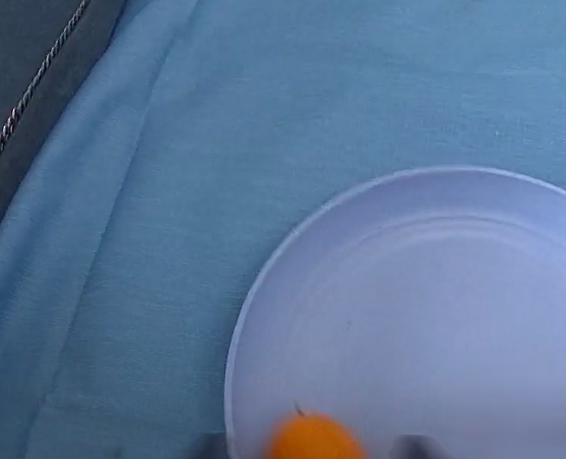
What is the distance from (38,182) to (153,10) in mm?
136

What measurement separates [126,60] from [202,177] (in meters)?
0.095

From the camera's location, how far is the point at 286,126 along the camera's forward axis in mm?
283

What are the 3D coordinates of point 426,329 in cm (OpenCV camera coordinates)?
(5.6, 3.9, 21.5)

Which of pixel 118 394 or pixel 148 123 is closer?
pixel 118 394

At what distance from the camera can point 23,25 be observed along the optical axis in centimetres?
26.0

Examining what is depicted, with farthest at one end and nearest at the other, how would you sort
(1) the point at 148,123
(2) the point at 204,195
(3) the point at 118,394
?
(1) the point at 148,123, (2) the point at 204,195, (3) the point at 118,394

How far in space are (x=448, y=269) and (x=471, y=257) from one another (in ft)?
0.039

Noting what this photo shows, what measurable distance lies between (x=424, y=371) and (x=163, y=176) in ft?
0.498

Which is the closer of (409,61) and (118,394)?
(118,394)

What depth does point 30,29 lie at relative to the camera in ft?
0.874

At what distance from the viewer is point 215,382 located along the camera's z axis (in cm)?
21.4

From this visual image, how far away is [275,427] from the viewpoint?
0.188 m

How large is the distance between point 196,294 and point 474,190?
0.416 ft

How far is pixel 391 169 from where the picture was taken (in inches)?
10.49

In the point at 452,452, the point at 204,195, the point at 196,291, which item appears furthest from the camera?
the point at 204,195

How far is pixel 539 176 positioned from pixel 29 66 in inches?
10.55

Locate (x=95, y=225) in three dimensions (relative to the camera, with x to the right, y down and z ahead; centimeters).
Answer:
(-8.8, -0.4, 25.6)

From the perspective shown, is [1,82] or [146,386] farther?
[1,82]

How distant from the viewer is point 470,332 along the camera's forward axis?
0.699 ft

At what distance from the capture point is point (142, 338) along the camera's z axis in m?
0.226

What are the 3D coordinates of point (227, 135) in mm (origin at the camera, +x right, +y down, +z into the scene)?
(-28, -48, 282)

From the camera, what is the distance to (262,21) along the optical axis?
32.6 centimetres
